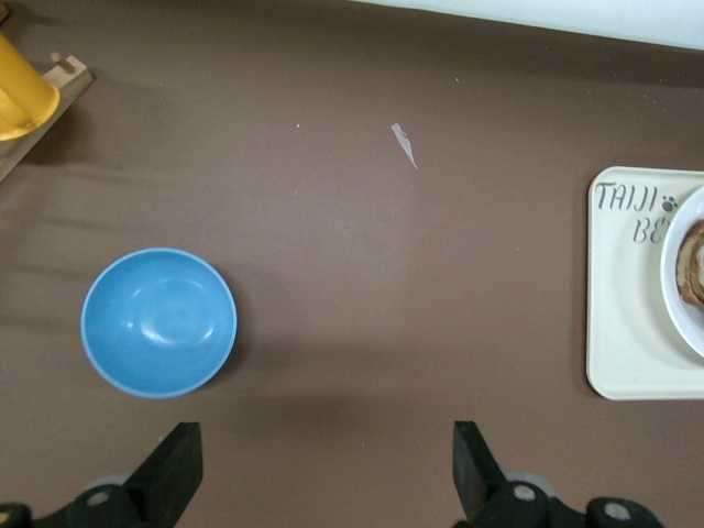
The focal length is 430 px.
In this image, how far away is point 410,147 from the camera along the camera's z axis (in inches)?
18.33

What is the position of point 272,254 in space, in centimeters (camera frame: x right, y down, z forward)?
(-8.7, -1.5, 44.6)

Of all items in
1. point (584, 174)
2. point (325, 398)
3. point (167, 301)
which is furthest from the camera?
point (584, 174)

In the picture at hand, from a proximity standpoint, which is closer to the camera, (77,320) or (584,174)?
(77,320)

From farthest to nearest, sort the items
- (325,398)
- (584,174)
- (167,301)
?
(584,174) → (325,398) → (167,301)

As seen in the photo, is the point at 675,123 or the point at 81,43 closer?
the point at 81,43

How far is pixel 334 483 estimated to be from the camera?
17.62 inches

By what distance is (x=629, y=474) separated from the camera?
48.7 centimetres

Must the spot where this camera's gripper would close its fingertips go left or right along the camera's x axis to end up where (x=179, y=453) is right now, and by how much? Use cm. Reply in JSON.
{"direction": "left", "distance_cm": 4.5}

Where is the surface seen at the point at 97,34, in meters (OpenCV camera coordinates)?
(-0.264, -0.240, 0.432)

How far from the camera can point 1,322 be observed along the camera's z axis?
0.416 m

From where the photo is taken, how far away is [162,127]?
43.6 cm

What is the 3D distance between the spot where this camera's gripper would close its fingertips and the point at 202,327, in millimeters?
296

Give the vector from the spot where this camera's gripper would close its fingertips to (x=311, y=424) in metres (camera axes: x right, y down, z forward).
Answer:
(-0.036, 0.101, 0.282)

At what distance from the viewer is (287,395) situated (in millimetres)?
444

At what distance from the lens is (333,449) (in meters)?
0.448

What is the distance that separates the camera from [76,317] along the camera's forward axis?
42.3 cm

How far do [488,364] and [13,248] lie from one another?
50.5 centimetres

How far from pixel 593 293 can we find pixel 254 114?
0.426 metres

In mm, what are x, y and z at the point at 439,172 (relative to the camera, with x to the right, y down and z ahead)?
(92, -106, 469)

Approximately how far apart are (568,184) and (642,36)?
20.7 cm

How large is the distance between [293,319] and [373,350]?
9.1 cm

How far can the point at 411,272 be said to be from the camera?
46.3 centimetres

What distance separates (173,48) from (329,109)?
173 millimetres

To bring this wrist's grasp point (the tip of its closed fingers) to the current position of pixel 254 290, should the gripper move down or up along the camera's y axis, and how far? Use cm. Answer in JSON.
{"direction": "up", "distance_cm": 3.9}

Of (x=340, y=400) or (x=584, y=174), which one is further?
(x=584, y=174)

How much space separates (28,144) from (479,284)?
0.479 m
